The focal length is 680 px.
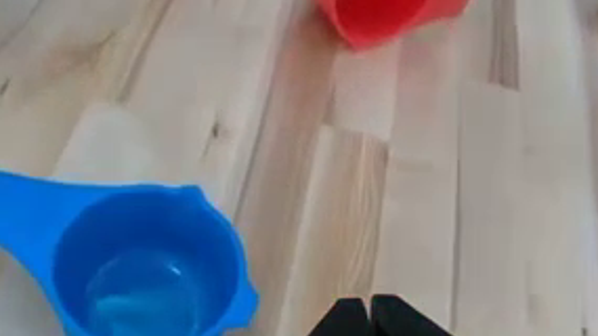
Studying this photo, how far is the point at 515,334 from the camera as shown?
351 millimetres

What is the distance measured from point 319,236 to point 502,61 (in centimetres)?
21.4

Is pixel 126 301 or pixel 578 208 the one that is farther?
pixel 578 208

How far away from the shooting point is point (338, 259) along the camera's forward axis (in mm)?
355

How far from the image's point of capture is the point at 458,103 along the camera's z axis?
451 millimetres

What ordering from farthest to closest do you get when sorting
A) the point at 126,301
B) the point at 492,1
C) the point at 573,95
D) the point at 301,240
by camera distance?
the point at 492,1 > the point at 573,95 > the point at 301,240 > the point at 126,301

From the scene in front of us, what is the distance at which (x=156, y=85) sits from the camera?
0.402m

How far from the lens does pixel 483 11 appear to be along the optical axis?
0.519 meters

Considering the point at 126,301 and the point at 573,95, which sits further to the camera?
the point at 573,95

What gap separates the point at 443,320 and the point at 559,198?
12.7cm

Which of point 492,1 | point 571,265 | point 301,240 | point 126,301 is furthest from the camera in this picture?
point 492,1

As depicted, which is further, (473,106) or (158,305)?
(473,106)

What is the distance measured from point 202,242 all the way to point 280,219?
0.065 m

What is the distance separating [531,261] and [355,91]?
15.0cm

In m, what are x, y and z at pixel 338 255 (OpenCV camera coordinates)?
(0.021, 0.046, 0.357)

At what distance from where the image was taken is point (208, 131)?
0.390 m

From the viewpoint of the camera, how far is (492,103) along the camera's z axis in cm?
45.8

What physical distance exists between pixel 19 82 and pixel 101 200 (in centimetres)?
13.0

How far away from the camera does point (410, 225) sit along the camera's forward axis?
380 millimetres

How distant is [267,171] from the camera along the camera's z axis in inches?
15.00

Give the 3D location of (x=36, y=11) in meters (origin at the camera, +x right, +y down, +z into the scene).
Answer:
(-0.158, -0.094, 0.416)

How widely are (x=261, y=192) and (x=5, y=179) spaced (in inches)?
5.21

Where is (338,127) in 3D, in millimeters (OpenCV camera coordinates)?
(24, -24, 414)
